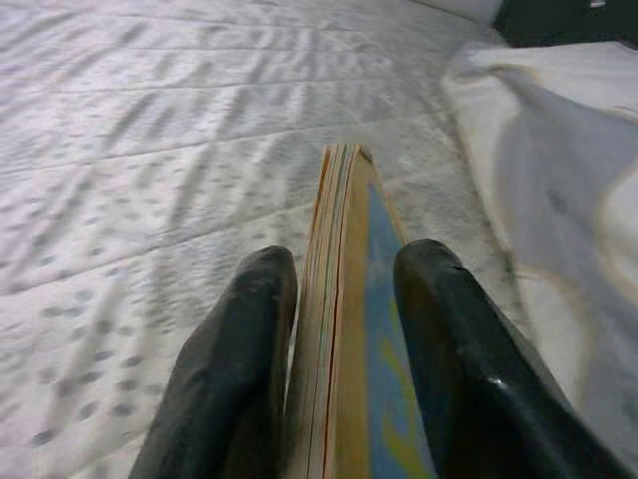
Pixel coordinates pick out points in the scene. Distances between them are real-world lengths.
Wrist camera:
Between the spot at pixel <43, 158> and the spot at pixel <328, 15>, the distance is 26.2 in.
Looking at the spot at pixel <328, 15> and the spot at pixel <119, 277>, the one further back is the spot at pixel <328, 15>.
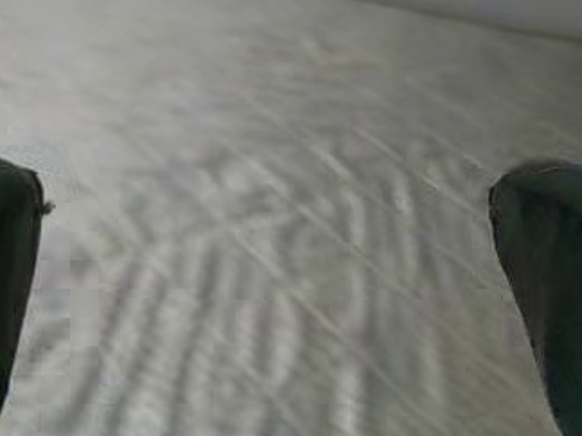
Between the spot at pixel <212, 60> and the spot at pixel <158, 345>, the distance is 20.8 in.
Looking at the spot at pixel <158, 345> and the spot at pixel <8, 137>, the one further back is the spot at pixel <8, 137>.
